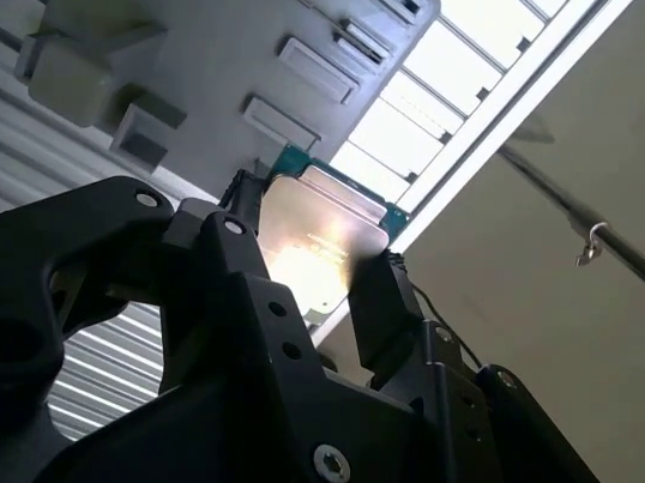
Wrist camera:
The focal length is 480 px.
Between point x=531, y=265 and point x=583, y=385, which is at greater depth?

point x=583, y=385

Say the depth of point x=265, y=18. (Unit: m)

0.31 metres

Pick the nearer of point x=64, y=110 and point x=432, y=225.

point x=64, y=110

What's the camera depth reading for point x=628, y=311? (Unit: m)

1.49 metres

What's the camera depth reading for point x=433, y=228? (Unit: m)

1.33 metres

